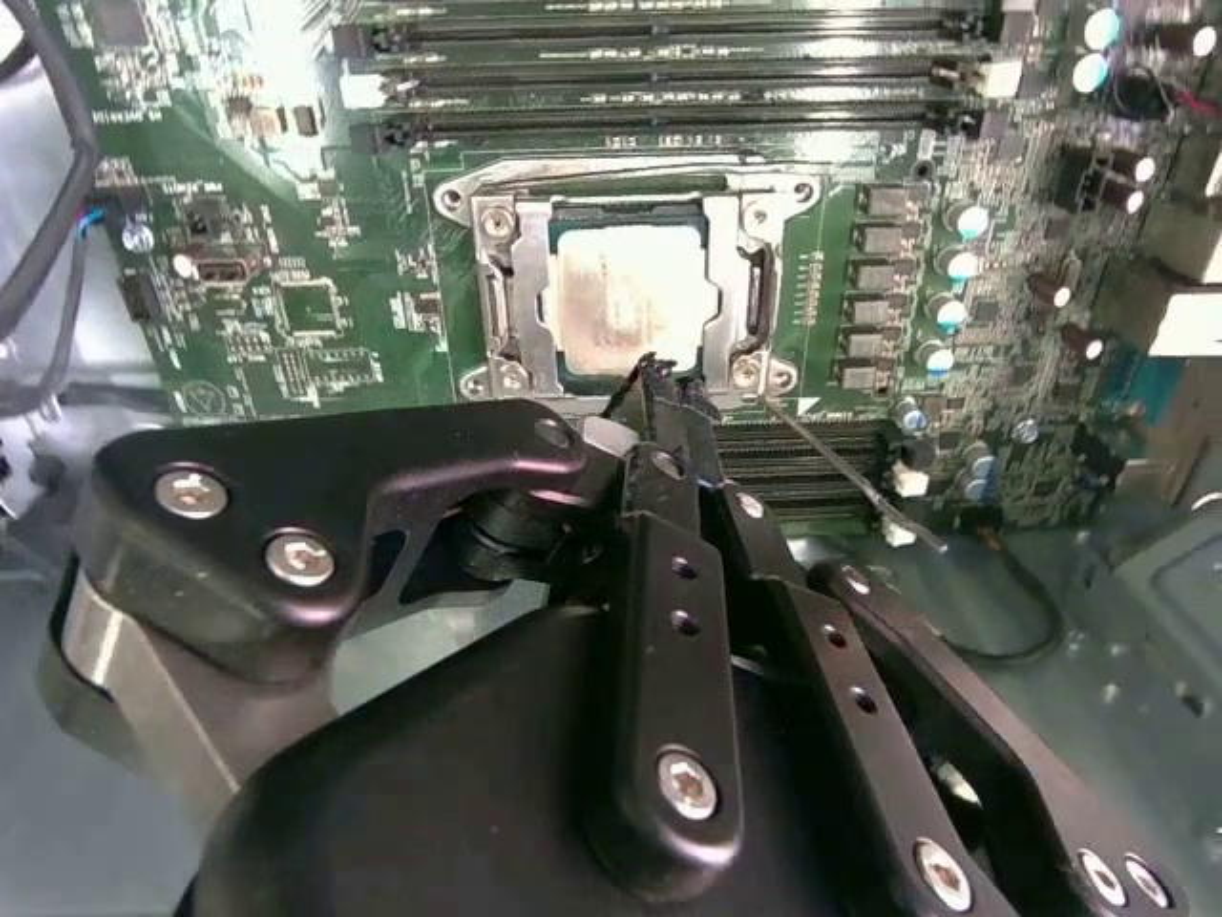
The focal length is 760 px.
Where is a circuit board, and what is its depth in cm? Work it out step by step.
Location: (846, 205)
Opposite edges: (121, 262), (1116, 262)
Size in the image = 1116 - 121 = 995 px
True size ~ 28.0 cm
Distance from the camera = focal length * true size / size in the image = 760 * 28.0 / 995 = 21.4 cm
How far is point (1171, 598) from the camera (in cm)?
19.7
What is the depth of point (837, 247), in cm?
21.0
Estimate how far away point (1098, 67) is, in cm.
17.9
